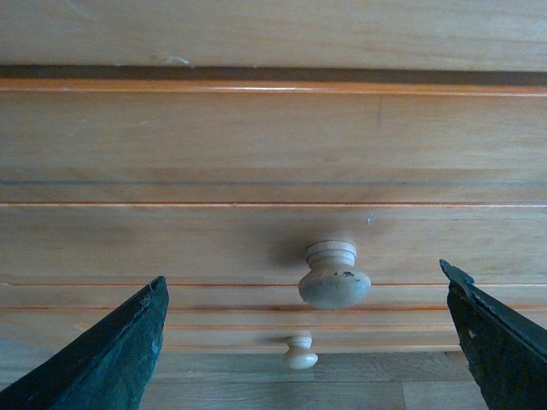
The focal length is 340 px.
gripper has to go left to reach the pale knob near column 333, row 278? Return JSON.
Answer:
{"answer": false}
